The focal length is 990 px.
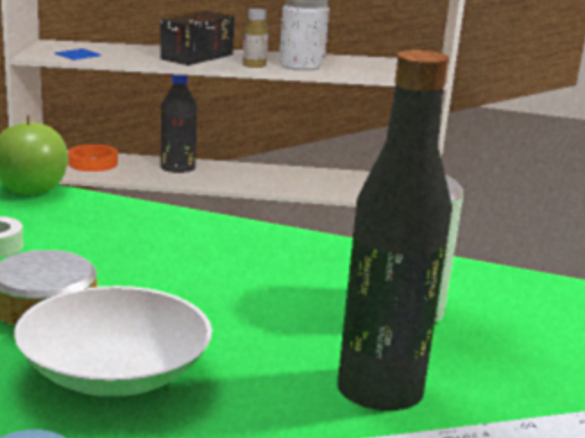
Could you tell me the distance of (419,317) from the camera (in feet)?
2.14

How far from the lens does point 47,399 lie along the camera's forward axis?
2.139 ft

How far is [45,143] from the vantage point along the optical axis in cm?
97.6

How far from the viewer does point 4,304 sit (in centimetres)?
73.4

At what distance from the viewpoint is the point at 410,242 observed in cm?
62.8

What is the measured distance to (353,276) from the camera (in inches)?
25.88
